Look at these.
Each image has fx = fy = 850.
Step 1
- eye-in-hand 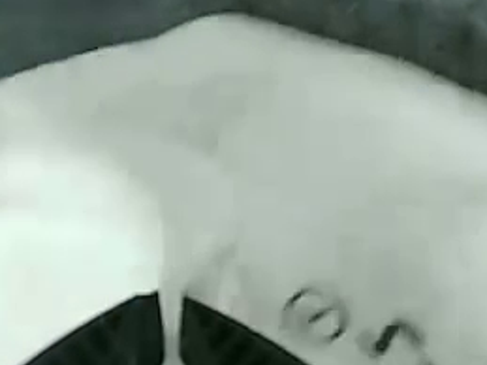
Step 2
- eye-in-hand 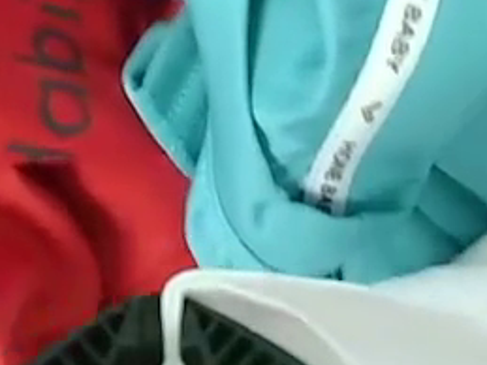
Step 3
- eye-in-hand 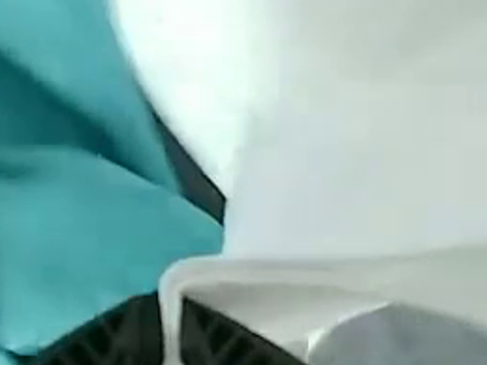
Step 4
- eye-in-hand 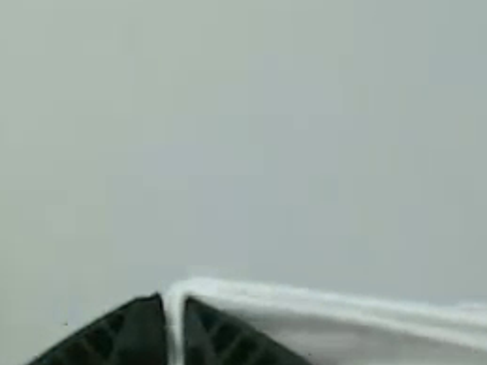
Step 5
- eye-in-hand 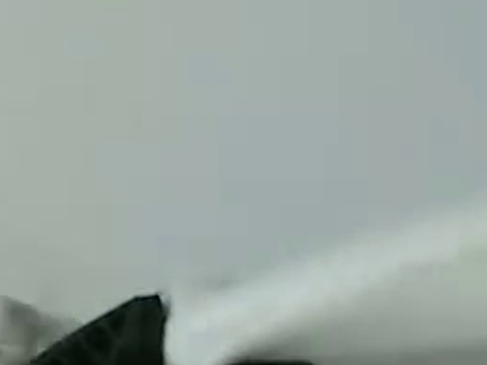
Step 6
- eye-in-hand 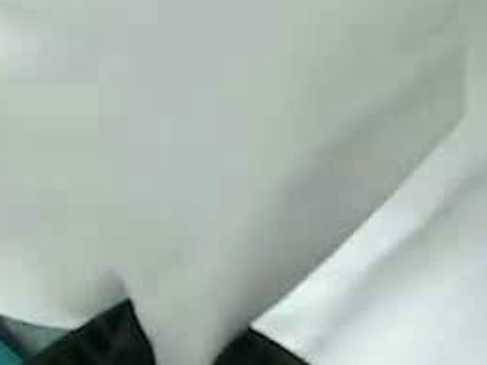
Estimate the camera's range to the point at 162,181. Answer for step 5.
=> 62.0 cm
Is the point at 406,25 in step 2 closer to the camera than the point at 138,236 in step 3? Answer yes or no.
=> yes
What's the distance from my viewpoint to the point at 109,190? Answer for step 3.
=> 22.8 cm
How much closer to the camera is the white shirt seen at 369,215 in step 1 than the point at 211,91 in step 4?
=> 43.5 cm
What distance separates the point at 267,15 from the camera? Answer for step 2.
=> 17.0 cm
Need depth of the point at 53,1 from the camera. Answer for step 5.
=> 55.4 cm
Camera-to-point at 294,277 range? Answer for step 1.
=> 14.5 cm
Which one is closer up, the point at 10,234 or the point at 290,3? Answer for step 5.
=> the point at 290,3
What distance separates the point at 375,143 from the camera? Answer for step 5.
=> 60.2 cm
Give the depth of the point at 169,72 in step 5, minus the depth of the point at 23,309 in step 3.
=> 37.1 cm
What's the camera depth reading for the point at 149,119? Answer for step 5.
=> 59.7 cm
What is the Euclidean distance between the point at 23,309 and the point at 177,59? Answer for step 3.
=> 8.5 cm
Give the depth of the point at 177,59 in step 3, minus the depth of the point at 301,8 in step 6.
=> 3.7 cm
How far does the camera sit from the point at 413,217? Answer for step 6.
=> 23.7 cm
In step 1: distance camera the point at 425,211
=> 14.1 cm
